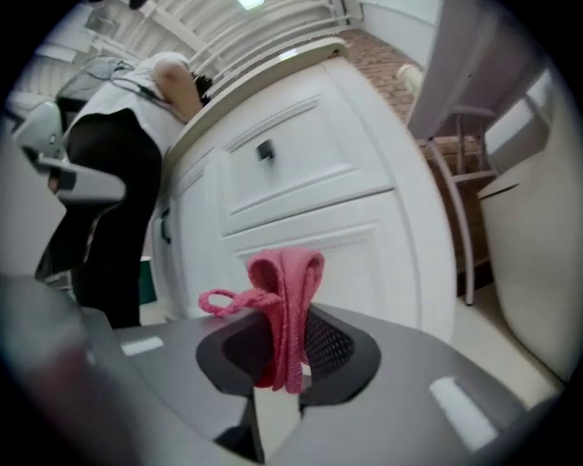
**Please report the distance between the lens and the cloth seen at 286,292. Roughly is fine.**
Estimated at 3 inches.

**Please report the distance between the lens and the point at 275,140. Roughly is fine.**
Estimated at 8 inches.

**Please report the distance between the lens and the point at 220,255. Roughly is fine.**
Estimated at 10 inches.

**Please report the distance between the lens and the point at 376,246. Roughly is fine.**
Estimated at 6 inches.

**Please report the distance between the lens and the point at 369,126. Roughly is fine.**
Estimated at 6 inches.

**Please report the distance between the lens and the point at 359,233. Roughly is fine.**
Estimated at 6 inches.

